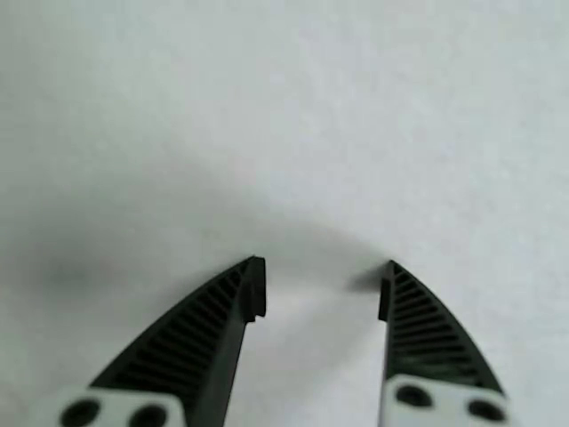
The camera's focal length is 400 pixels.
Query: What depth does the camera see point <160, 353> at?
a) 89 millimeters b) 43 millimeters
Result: a)
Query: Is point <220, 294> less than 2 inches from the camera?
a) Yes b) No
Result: b)
